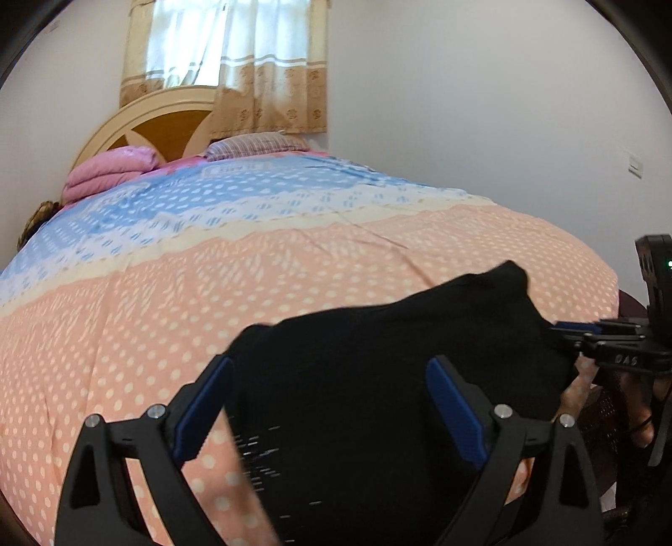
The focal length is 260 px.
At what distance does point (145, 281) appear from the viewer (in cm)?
29.9

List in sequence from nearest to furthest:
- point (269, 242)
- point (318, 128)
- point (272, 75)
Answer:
1. point (269, 242)
2. point (272, 75)
3. point (318, 128)

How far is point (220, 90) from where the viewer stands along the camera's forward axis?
3.964 feet

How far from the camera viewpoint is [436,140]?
4.592 feet

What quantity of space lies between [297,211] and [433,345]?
413mm

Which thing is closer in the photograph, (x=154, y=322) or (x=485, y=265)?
(x=154, y=322)

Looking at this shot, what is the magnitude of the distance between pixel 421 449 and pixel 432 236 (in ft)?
1.193

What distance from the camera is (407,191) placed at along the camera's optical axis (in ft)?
2.143

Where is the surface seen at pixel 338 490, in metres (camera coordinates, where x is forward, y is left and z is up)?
(0.104, -0.006, -0.107)

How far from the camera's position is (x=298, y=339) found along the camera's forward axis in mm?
179

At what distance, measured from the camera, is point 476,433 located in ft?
0.202

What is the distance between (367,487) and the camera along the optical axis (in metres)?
0.104

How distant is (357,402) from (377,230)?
34.5cm

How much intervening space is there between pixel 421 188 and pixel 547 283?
494 mm

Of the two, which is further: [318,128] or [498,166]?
[318,128]

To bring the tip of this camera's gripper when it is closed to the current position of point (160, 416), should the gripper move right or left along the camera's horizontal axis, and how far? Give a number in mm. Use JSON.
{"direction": "left", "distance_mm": 54}

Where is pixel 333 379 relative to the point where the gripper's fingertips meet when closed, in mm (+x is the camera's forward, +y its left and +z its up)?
(25, -4, -23)

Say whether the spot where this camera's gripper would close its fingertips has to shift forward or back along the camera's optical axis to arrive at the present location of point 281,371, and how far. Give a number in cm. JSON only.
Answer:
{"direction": "forward", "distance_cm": 3.0}

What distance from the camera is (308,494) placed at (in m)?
0.103

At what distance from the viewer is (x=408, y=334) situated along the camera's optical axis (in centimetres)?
17.9

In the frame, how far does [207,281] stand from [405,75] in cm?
198.3

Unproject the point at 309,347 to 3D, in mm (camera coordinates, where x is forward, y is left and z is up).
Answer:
(173, 12, -42)

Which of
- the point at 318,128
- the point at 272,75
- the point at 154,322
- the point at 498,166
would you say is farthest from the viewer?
the point at 318,128

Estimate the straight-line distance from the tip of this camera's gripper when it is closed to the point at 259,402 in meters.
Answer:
0.059

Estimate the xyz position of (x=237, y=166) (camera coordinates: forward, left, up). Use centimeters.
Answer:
(98.1, 38.9, 51.8)

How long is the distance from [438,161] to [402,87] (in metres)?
0.657

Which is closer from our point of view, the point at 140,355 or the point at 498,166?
the point at 140,355
